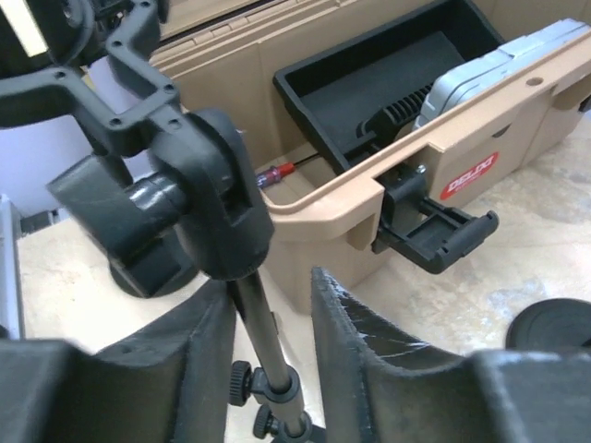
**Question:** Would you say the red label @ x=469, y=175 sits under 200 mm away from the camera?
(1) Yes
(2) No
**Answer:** (2) No

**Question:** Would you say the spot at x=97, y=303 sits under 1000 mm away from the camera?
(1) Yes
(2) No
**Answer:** (1) Yes

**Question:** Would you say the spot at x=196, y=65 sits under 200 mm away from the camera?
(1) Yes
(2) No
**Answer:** (2) No

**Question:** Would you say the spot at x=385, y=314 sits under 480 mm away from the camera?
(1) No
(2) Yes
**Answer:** (2) Yes

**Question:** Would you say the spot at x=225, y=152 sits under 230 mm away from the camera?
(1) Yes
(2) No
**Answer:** (1) Yes

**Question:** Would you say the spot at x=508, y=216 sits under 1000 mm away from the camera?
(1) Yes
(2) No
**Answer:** (1) Yes

